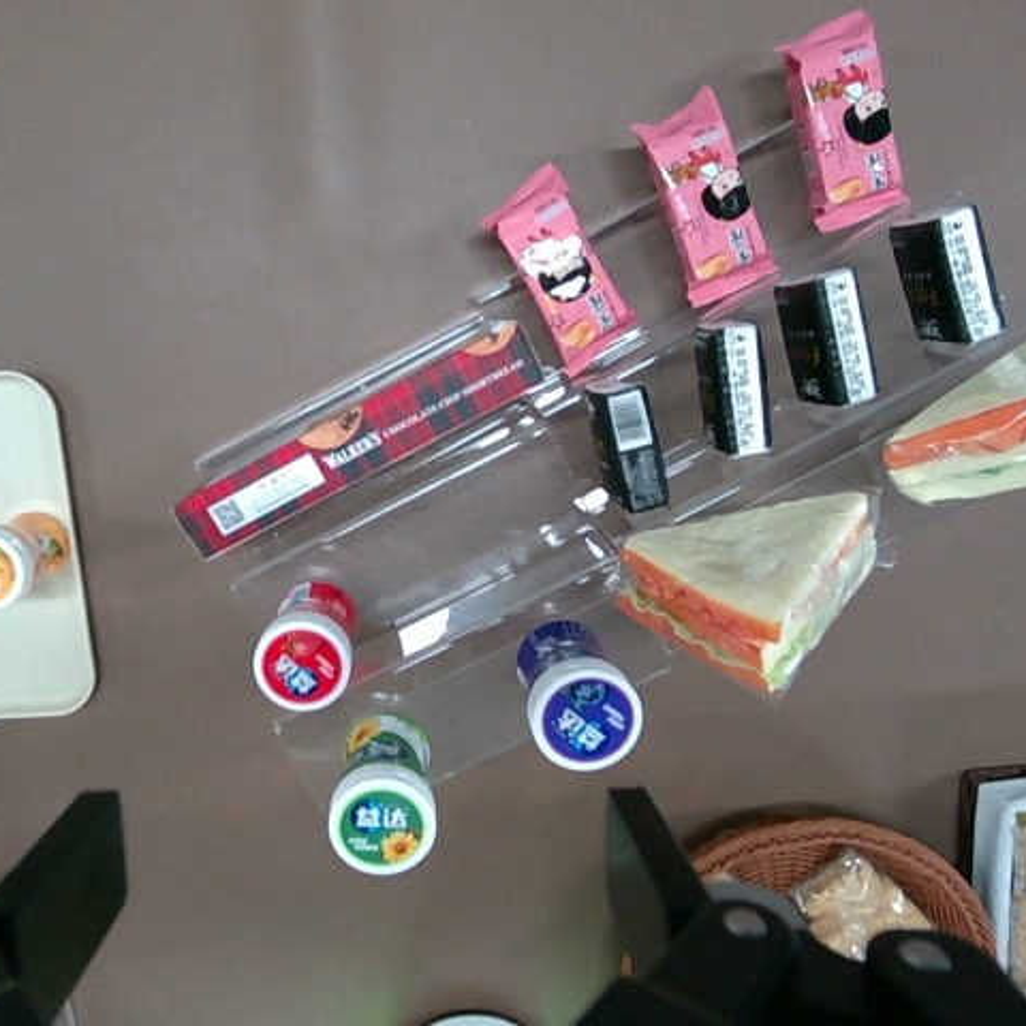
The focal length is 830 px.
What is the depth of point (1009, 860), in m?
0.644
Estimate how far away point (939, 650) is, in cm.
63.9
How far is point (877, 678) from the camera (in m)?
0.643
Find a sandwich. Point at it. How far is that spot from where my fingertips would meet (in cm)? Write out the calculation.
Where the fingertips would meet: pixel (372, 797), depth ≈ 15.5 cm
Sandwich: pixel (744, 586), depth ≈ 38.8 cm
Ahead = object depth - fingertip depth = 38.8 - 15.5 = 23.3 cm
Right of the fingertips ≈ 16.1 cm
Down from the fingertips ≈ -1.9 cm
Total distance = √(ahead² + right² + down²) = √(23.3² + 16.1² + (-1.9)²) = 28.4 cm
